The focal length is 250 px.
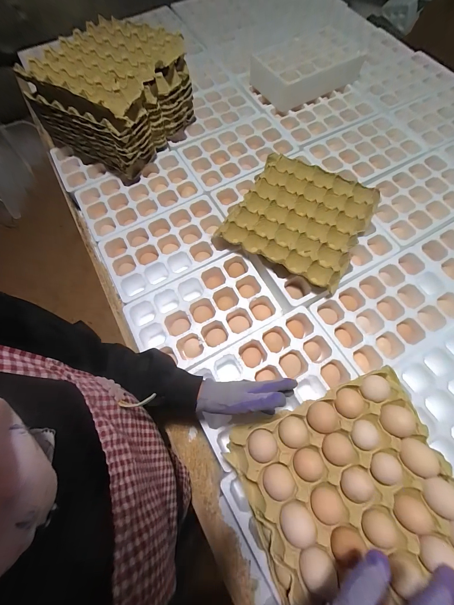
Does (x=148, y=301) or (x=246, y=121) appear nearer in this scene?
(x=148, y=301)

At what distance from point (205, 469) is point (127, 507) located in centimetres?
31.7

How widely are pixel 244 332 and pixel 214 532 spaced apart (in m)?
0.360

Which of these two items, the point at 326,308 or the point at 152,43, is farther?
the point at 152,43

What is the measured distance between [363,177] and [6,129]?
243.9cm

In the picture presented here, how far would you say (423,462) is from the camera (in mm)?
357

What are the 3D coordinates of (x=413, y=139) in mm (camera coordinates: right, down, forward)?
(534, -465, 723)

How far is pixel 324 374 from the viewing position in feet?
1.675

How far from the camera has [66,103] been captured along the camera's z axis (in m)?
0.576

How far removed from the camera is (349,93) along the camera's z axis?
2.603 feet

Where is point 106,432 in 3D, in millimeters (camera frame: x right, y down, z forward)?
(-110, 118, 231)

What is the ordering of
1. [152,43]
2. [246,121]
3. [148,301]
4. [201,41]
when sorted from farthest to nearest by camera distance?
1. [201,41]
2. [246,121]
3. [152,43]
4. [148,301]

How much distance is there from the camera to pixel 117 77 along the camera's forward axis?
56.5 cm

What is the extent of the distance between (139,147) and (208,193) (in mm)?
203

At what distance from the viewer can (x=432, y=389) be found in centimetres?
47.7

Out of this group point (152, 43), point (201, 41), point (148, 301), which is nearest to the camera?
point (148, 301)

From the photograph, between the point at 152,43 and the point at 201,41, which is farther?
the point at 201,41

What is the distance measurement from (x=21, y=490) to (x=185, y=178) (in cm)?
70.3

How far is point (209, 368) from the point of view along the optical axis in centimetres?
49.0

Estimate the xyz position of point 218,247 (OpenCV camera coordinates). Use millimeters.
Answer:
(-19, -131, 595)

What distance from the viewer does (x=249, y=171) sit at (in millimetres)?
682

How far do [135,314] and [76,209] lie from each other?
42.1 centimetres

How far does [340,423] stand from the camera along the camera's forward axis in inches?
14.52
